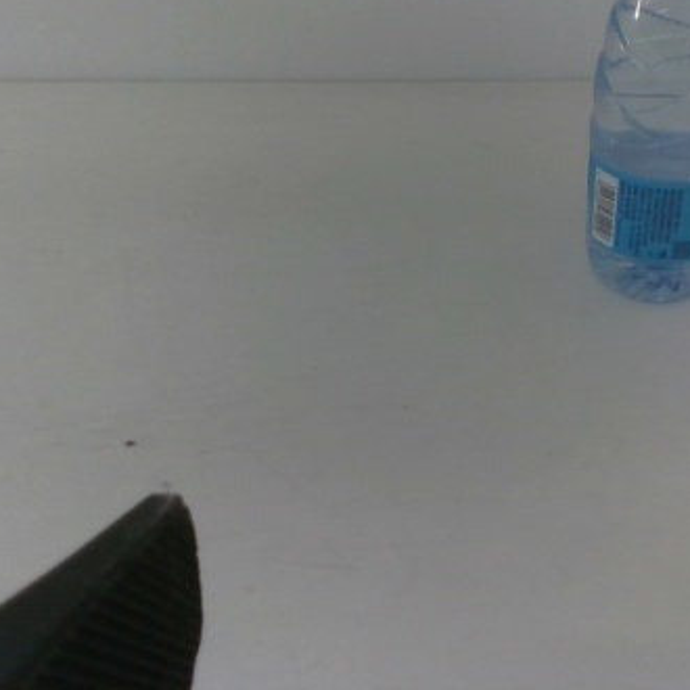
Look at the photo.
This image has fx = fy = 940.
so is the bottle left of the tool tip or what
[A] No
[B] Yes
A
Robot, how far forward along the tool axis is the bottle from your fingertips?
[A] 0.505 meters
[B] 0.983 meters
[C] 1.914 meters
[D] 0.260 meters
D
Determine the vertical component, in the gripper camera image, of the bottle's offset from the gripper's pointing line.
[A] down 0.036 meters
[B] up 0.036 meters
B
